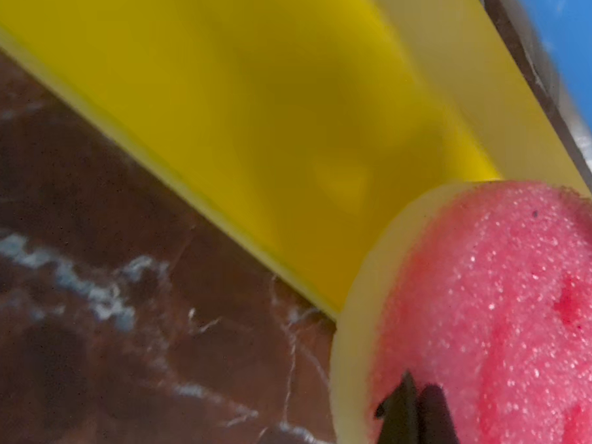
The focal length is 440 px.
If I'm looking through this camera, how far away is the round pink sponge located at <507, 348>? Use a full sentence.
The distance from the camera to the round pink sponge located at <507, 348> is 0.099 metres.
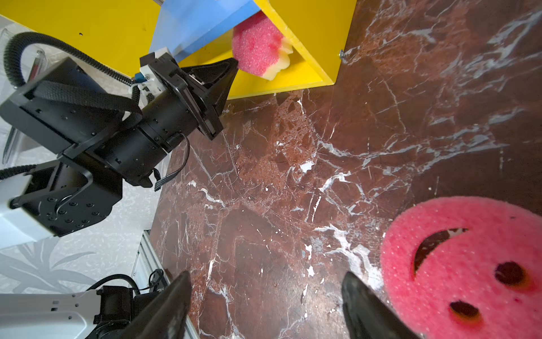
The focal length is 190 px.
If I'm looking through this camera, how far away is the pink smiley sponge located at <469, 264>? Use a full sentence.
The distance from the camera to the pink smiley sponge located at <469, 264> is 0.121 metres.
